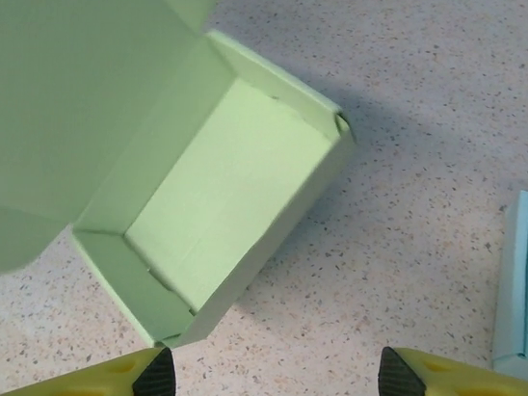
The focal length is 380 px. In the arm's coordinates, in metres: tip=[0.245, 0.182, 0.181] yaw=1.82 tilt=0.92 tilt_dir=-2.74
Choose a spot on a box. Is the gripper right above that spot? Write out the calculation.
Box: pixel (118, 123)
Going straight down, the gripper lands at: (328, 390)
Offset right in the picture ≈ -0.099 m
Offset up in the picture ≈ 0.137 m
Picture right, in the arm's axes = (cos(yaw), sin(yaw)) = (cos(1.82), sin(1.82)) = (-0.247, 0.969)
Picture up, in the arm's axes = (-sin(yaw), cos(yaw)) = (-0.969, -0.247)
Move = offset right · picture right + offset up · picture up = -0.099 · (-0.247, 0.969) + 0.137 · (-0.969, -0.247) = (-0.108, -0.130) m
Goal = tip + move = (0.245, 0.182) + (-0.108, -0.130) = (0.137, 0.052) m
Distance to move = √((-0.108)² + (-0.130)²) = 0.169 m
Lined up (within 0.02 m)? 0.169 ≥ 0.02, so no
